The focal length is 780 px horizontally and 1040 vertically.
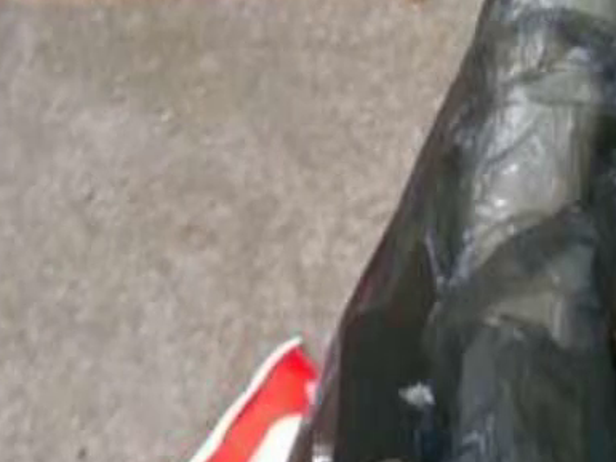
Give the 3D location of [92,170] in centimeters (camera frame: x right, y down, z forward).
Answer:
(-16.4, -3.4, 61.4)

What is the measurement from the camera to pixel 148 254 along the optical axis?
0.575 metres

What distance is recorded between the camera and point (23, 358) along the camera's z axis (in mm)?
545

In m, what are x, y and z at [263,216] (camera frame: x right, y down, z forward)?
(-0.032, -0.007, 0.581)

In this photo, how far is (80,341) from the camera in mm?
548

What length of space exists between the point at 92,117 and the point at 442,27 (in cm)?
28.8

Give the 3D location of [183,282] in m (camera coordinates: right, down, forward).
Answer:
(-0.087, 0.028, 0.563)

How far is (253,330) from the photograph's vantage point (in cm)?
54.1

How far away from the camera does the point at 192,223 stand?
585 millimetres

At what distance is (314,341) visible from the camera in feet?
1.744

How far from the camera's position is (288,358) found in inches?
19.85

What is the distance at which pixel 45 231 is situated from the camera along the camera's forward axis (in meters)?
0.592

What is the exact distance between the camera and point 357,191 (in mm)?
583

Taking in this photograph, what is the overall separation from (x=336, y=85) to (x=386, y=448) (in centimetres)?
53.0
